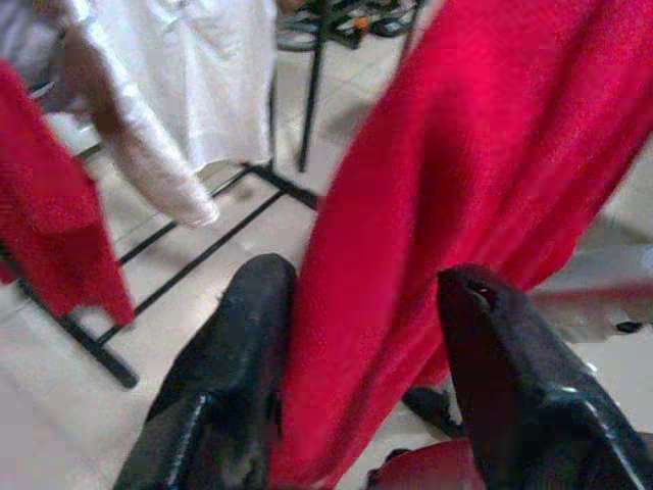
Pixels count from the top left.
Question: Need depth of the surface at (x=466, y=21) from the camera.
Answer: 0.072 m.

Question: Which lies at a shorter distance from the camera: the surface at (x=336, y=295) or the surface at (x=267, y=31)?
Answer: The surface at (x=336, y=295).

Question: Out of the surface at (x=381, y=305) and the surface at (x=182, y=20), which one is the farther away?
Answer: The surface at (x=182, y=20).

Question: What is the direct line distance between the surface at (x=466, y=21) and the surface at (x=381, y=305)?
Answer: 0.056 m.

